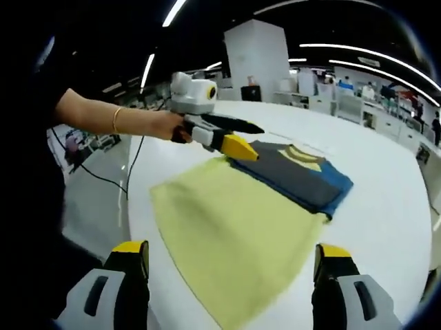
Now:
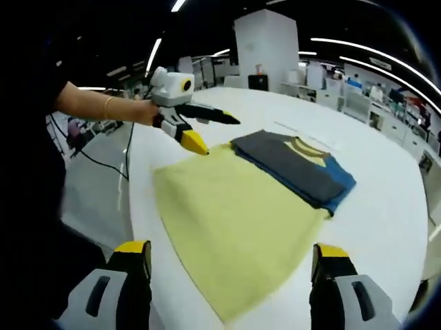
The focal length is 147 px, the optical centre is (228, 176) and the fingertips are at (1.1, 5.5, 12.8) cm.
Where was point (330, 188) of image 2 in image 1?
[326, 192]
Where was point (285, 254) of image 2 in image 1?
[285, 260]
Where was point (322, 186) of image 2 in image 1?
[318, 191]
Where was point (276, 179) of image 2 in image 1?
[272, 188]
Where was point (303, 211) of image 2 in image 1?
[301, 217]
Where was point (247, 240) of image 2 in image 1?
[246, 249]
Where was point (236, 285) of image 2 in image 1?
[237, 294]
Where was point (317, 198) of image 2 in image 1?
[313, 203]
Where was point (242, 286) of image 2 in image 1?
[242, 295]
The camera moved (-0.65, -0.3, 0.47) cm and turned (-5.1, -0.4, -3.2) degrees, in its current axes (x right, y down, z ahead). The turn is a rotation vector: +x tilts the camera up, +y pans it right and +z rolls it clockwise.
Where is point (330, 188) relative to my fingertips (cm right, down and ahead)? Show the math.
Match in image 1: (326, 192)
Lens distortion: too large to triangulate
Depth by eye ≈ 24.9 cm
Right of the camera ≈ 21.1 cm
Down from the camera ≈ 2.3 cm
Offset = (right, down, depth) - fingertips = (21.1, 2.3, 24.9) - (1.1, 5.5, 12.8) = (20.0, -3.2, 12.1) cm
Is that point where the fingertips would close? no
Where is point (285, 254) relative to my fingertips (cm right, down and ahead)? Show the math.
Match in image 1: (285, 260)
Lens distortion: too large to triangulate
Depth by eye ≈ 18.2 cm
Right of the camera ≈ 8.4 cm
Down from the camera ≈ 11.4 cm
Offset = (right, down, depth) - fingertips = (8.4, 11.4, 18.2) - (1.1, 5.5, 12.8) = (7.3, 5.9, 5.4) cm
Is that point where the fingertips would close? no
